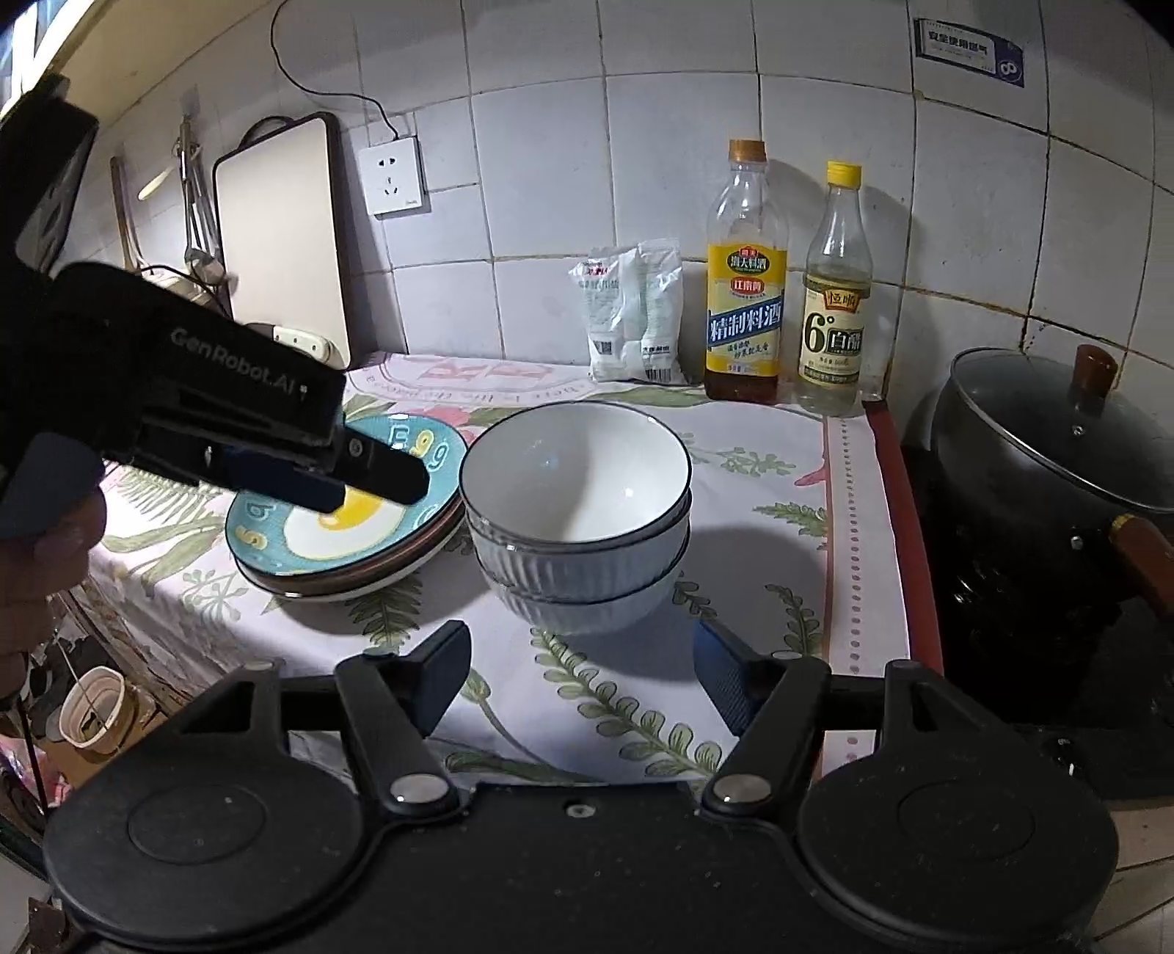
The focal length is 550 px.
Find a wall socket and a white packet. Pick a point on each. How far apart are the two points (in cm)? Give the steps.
Wall socket: at (389, 170), depth ≈ 53.2 cm
White packet: at (633, 296), depth ≈ 51.8 cm
Offset in the image plane ≈ 33.9 cm
Depth offset = 53.2 − 51.8 = 1.4 cm
Distance = √(offset in the image plane² + depth offset²) = √(33.9² + 1.4²) = 33.9 cm
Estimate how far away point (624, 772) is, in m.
0.24
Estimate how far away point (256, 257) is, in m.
0.63
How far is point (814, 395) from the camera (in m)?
0.49
